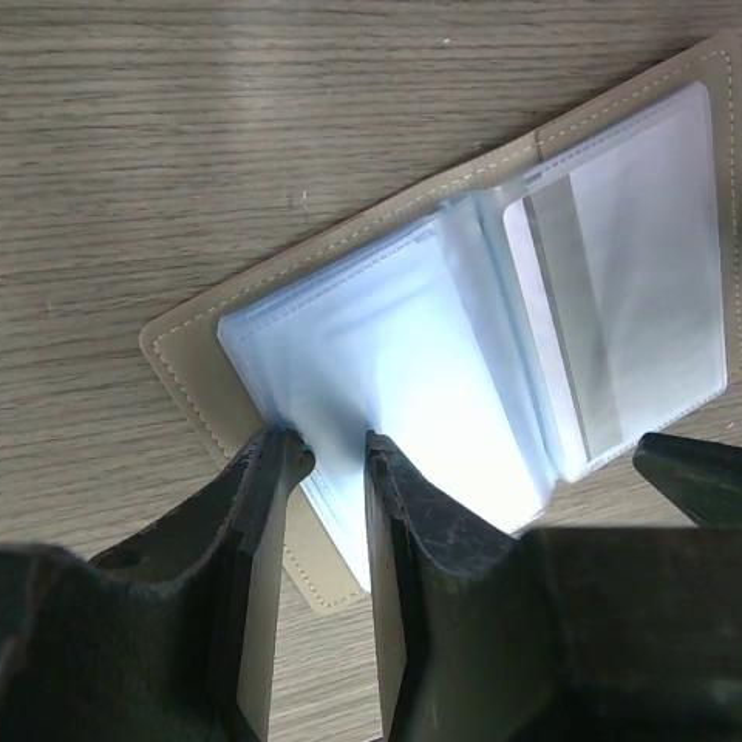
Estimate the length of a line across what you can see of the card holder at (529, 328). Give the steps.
Actual span ≈ 12.6 cm
Opposite edges: (314, 452), (719, 242)
Span in pixels = √((719 − 314)² + (452 − 242)²) = 456 px
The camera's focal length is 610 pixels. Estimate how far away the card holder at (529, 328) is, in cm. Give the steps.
Distance = focal length × actual span / span in pixels = 610 × 12.6 / 456 = 16.9 cm
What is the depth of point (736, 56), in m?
0.15
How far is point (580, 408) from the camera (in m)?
0.17
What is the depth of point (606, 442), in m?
0.18
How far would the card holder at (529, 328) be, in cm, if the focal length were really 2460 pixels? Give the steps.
Distance = focal length × actual span / span in pixels = 2460 × 12.6 / 456 = 68.0 cm
